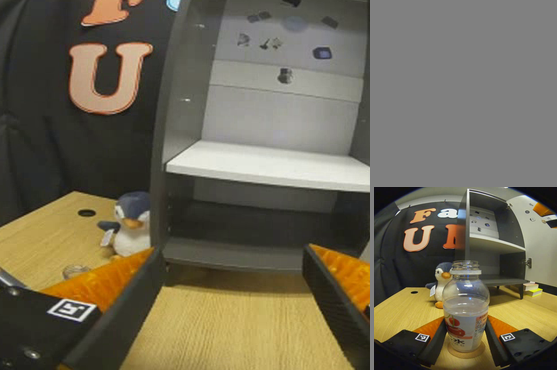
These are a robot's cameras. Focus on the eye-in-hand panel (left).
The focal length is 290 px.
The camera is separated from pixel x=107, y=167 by 999 millimetres.
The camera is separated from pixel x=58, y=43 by 890 millimetres.
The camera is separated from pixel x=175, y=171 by 473 millimetres.
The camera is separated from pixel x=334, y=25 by 557 millimetres.
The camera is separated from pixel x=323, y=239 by 583 millimetres.
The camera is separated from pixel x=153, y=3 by 767 millimetres.
